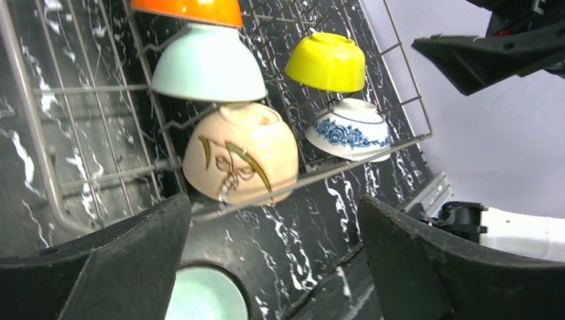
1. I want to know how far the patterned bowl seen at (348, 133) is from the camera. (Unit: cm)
roughly 34.7 cm
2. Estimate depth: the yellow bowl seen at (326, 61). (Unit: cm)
roughly 34.8 cm
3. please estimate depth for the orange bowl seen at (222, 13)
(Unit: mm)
roughly 288 mm
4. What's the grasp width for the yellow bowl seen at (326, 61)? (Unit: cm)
roughly 9.6 cm
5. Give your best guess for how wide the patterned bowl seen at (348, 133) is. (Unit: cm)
roughly 8.5 cm
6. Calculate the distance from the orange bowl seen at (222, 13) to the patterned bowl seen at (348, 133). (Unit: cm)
roughly 19.1 cm
